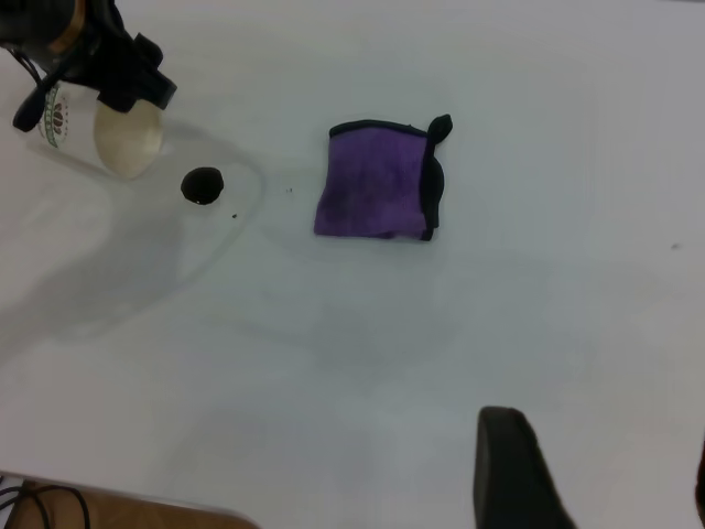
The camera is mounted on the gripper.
Which one is more distant from the lens: the rag at (375, 195) or point (353, 476)?
Answer:
rag at (375, 195)
Is it point (528, 137) or point (243, 20) that's closer to the camera?
Answer:
point (528, 137)
Depth reading at point (488, 463) in cm? A rough figure will do. Number only.
Answer:
10
What is the depth value of point (286, 176) in cm? A rough figure will do. Number only.
Answer:
61
